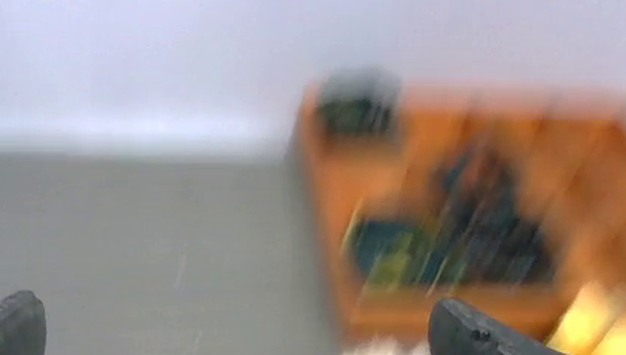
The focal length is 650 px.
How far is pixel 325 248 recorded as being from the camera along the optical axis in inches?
22.66

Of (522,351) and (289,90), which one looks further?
(289,90)

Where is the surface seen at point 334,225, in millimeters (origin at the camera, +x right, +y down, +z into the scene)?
(18, 44, 582)

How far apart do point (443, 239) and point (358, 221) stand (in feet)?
0.246

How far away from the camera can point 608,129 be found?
71.3 cm

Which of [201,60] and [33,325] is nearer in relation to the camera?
[33,325]

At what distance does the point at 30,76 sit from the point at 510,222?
45.2cm

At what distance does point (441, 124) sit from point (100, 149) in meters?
0.348

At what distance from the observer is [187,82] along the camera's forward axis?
603 mm

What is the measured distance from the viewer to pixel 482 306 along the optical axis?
51.7 cm

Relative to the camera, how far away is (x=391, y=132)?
0.642m

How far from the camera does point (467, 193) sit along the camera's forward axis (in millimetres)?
613

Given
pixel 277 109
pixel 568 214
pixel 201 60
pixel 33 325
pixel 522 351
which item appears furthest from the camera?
pixel 568 214

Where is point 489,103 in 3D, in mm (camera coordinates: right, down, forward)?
(176, -73, 678)

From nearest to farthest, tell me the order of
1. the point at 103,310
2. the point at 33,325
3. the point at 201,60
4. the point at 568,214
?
the point at 33,325 → the point at 103,310 → the point at 201,60 → the point at 568,214

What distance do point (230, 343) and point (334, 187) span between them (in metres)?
0.184

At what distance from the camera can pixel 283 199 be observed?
66.6cm

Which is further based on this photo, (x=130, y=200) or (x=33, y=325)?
(x=130, y=200)

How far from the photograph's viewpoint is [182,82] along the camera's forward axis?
602 millimetres

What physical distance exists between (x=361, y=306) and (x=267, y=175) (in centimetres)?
23.4

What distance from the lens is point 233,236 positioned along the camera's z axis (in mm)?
611

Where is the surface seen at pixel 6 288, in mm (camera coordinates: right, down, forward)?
(-255, 92, 508)

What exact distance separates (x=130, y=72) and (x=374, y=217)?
0.852 ft
